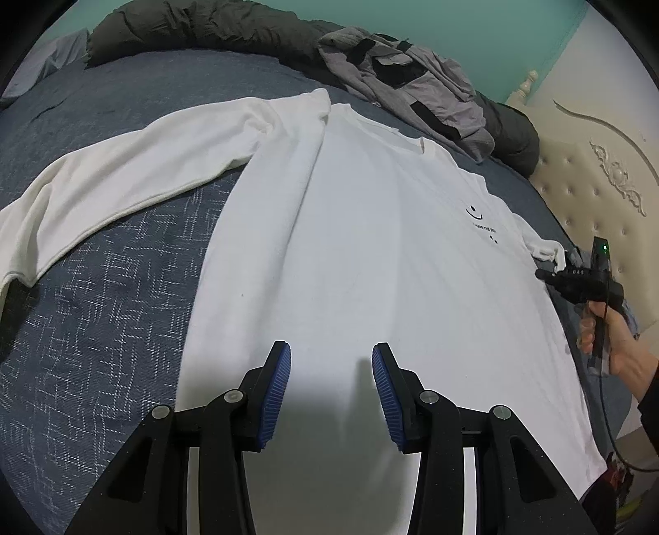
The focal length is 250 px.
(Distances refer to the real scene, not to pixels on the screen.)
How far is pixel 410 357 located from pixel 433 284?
7.6cm

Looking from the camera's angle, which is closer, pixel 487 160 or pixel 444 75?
pixel 444 75

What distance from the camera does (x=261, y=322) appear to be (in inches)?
5.19

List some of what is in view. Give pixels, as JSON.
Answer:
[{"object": "bed", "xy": [103, 329]}]

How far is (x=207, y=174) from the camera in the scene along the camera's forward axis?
0.546 feet

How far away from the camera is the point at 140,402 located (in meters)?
0.089

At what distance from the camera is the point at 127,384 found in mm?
90

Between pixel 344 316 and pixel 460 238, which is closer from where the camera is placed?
pixel 344 316

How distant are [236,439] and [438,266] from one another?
8.34 inches

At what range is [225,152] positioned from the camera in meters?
0.184

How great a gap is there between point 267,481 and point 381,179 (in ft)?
0.929

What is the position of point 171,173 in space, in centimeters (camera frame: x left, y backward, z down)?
(11.8, -15.4, -8.0)

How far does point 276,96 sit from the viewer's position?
322 mm

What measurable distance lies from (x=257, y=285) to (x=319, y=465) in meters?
0.103

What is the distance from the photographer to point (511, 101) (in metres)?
0.834

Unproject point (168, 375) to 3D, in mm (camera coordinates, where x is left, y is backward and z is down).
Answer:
(81, -103, 48)

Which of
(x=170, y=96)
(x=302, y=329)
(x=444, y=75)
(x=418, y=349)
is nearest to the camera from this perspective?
(x=302, y=329)

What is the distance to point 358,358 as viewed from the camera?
141mm
